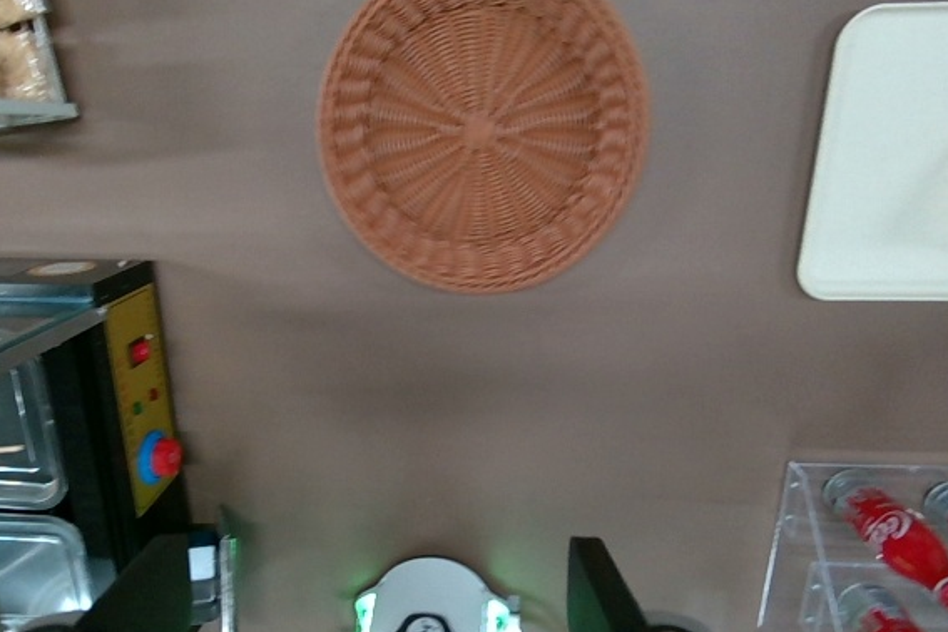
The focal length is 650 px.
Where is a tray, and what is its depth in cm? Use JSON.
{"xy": [895, 166], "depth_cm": 60.3}
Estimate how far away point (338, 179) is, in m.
0.608
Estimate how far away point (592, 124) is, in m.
0.605
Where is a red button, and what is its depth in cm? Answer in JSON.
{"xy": [168, 458], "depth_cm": 71.3}
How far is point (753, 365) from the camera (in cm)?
67.9
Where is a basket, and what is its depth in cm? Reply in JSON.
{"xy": [482, 117], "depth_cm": 61.6}
